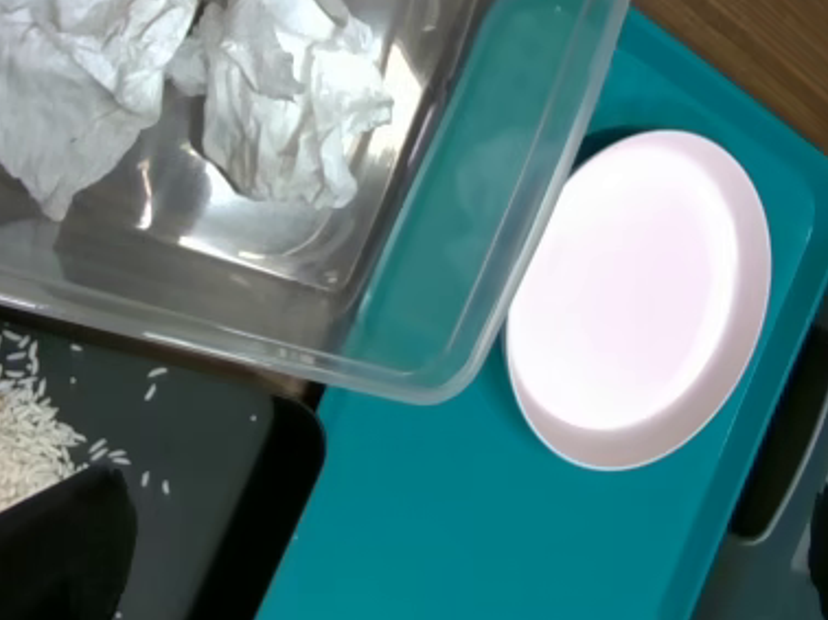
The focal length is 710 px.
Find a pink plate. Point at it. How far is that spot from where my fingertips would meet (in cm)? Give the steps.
Where the fingertips would meet: pixel (467, 504), depth ≈ 9.5 cm
Pink plate: pixel (636, 318), depth ≈ 41.0 cm
Forward = object depth - fingertip depth = 41.0 - 9.5 = 31.5 cm
Right of the fingertips ≈ 9.4 cm
Down from the fingertips ≈ 0.4 cm
Straight-line distance = √(forward² + right² + down²) = √(31.5² + 9.4² + 0.4²) = 32.9 cm
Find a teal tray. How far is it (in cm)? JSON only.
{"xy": [469, 544], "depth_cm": 37.9}
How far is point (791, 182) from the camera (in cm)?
45.8
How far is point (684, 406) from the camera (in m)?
0.43
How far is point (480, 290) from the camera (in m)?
0.24
